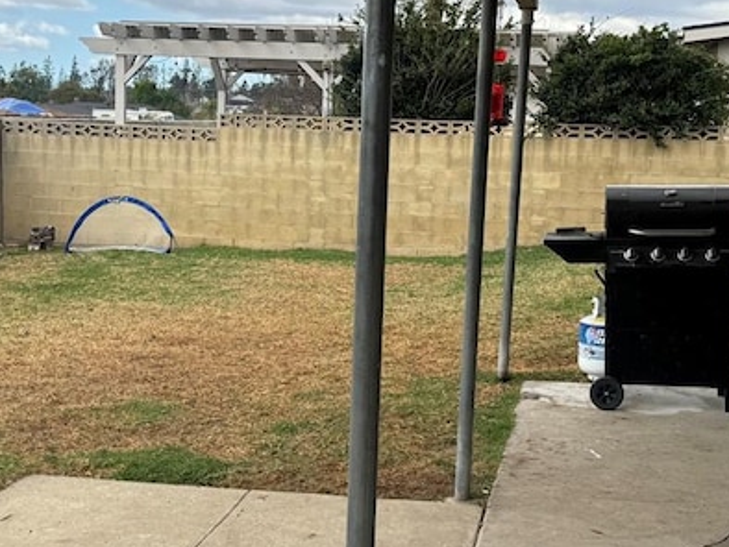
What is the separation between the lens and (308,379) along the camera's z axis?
7.02 metres

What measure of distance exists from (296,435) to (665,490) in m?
2.01

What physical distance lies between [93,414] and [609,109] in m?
9.28

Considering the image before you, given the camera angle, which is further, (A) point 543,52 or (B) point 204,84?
(B) point 204,84

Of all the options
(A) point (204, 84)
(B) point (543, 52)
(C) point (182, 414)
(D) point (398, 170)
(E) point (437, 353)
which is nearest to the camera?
(C) point (182, 414)

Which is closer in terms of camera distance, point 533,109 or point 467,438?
point 467,438

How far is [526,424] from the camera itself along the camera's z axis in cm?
583

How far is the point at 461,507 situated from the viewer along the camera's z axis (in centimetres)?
452

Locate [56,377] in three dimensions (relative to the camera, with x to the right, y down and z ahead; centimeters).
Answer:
(-217, 74, 696)

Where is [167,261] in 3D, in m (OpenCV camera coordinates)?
(-2.60, -0.16, 13.06)

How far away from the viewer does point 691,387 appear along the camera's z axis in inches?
237

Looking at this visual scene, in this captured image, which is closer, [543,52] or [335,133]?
[335,133]

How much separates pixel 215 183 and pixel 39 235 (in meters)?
2.63

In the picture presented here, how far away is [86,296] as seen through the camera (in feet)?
34.3

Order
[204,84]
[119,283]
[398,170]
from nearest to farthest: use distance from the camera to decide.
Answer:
1. [119,283]
2. [398,170]
3. [204,84]

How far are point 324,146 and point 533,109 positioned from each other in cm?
322

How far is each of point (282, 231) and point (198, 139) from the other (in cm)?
181

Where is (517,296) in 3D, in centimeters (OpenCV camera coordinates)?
(153, 23, 1013)

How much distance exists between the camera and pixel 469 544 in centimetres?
408

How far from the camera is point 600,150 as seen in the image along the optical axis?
13.2 metres

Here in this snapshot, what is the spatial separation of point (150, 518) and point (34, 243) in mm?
10639

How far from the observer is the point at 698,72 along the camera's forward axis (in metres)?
13.1

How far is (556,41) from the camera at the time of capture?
1755 cm
